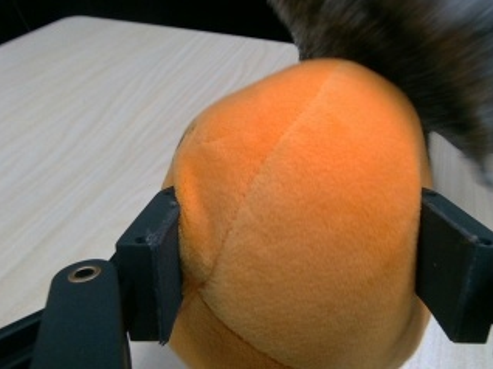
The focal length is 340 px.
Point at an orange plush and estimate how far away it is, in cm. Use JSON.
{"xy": [298, 175], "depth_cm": 7.6}
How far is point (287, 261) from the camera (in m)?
0.075
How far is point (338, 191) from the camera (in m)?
0.076
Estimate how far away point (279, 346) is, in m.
0.075
